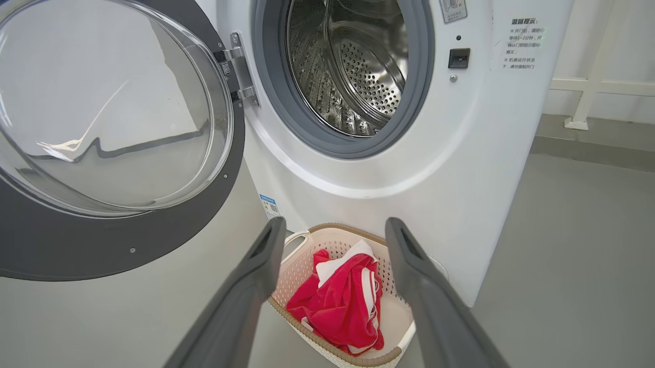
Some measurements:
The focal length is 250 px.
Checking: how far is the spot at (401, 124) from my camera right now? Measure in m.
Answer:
0.381 m
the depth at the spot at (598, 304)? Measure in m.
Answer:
0.482 m
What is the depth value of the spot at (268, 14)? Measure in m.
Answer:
0.427 m
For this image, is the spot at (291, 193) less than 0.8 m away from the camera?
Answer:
Yes
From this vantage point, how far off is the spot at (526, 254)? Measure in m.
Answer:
0.606 m
